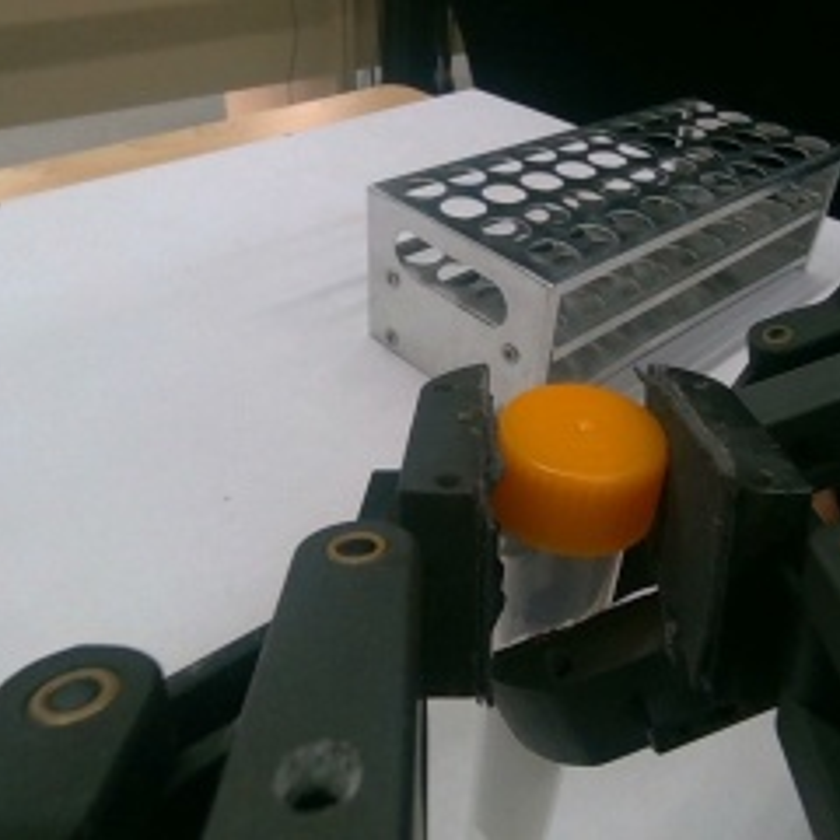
Operator: gripper aperture needed for the orange cap near (579, 435)? No need to be exact.
Robot: Probably around 0.02 m.
Operator: How much distance separates the camera from the orange cap near (579, 435)? No need to be exact.
Robot: Approximately 0.10 m.
